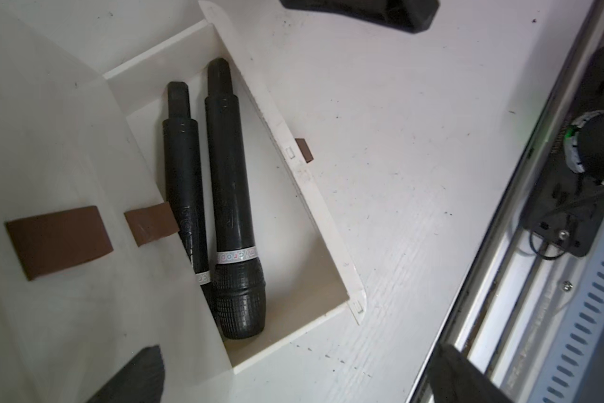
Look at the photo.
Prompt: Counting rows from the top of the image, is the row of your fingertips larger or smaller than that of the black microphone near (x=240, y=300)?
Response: larger

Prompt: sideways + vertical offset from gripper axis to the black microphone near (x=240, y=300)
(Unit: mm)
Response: left by 50; down by 115

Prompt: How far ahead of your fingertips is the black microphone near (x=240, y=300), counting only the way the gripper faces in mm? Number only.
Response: 135

